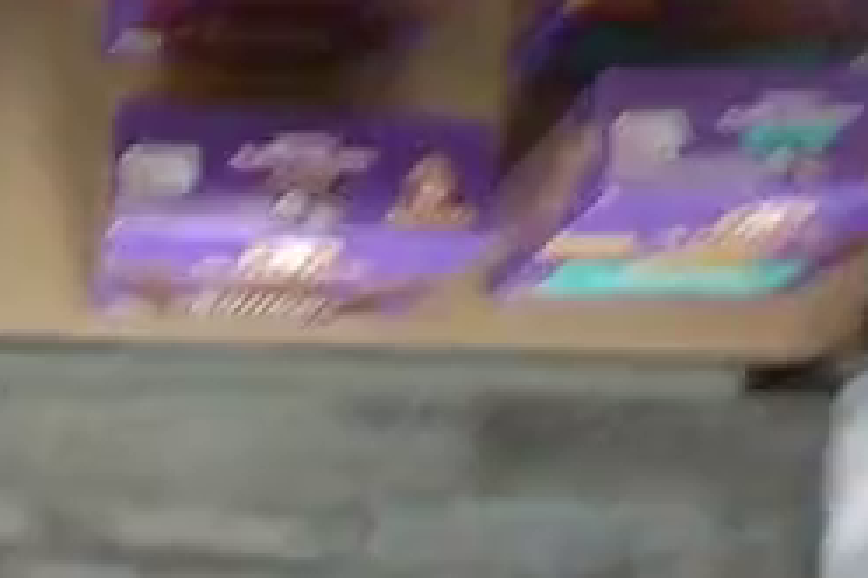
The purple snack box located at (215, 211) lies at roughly 74 centimeters from the camera.
